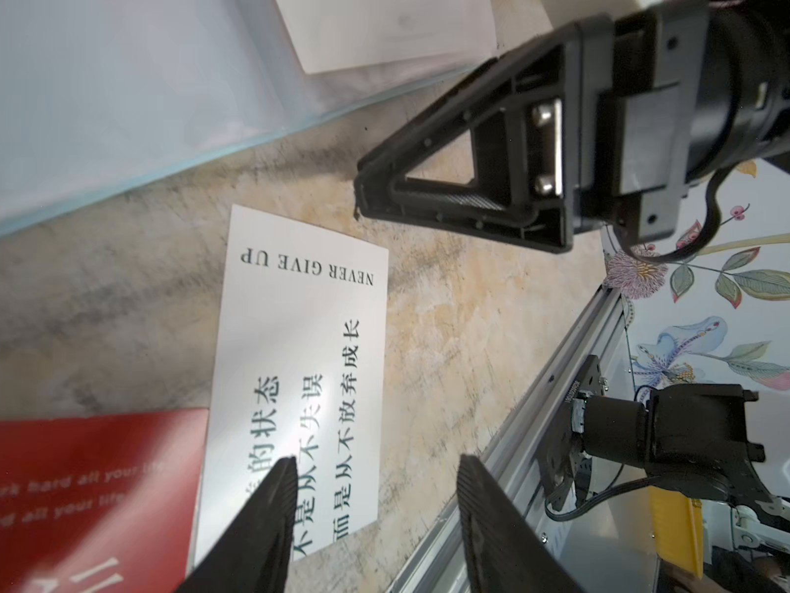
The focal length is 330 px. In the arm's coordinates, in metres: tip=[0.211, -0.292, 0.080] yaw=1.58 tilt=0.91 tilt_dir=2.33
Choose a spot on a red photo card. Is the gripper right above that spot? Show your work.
Red photo card: at (50, 505)
Where the gripper would land: (270, 425)
Error right in the picture ≈ -0.069 m
Error up in the picture ≈ -0.009 m
Picture right, in the arm's axes = (cos(yaw), sin(yaw)) = (cos(1.58), sin(1.58)) = (-0.009, 1.000)
Picture up, in the arm's axes = (-sin(yaw), cos(yaw)) = (-1.000, -0.009)
Move = error right · picture right + error up · picture up = -0.069 · (-0.009, 1.000) + (-0.009) · (-1.000, -0.009) = (0.010, -0.069) m
Goal = tip + move = (0.211, -0.292) + (0.010, -0.069) = (0.221, -0.361) m
Distance to move = √(0.010² + (-0.069)²) = 0.070 m
Lined up (within 0.02 m)? 0.070 ≥ 0.02, so no
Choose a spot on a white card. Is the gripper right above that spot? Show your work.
White card: at (303, 303)
Where the gripper would land: (270, 425)
Error right in the picture ≈ 0.014 m
Error up in the picture ≈ 0.051 m
Picture right, in the arm's axes = (cos(yaw), sin(yaw)) = (cos(1.58), sin(1.58)) = (-0.009, 1.000)
Picture up, in the arm's axes = (-sin(yaw), cos(yaw)) = (-1.000, -0.009)
Move = error right · picture right + error up · picture up = 0.014 · (-0.009, 1.000) + 0.051 · (-1.000, -0.009) = (-0.051, 0.014) m
Goal = tip + move = (0.211, -0.292) + (-0.051, 0.014) = (0.160, -0.278) m
Distance to move = √((-0.051)² + 0.014²) = 0.053 m
Lined up (within 0.02 m)? 0.053 ≥ 0.02, so no
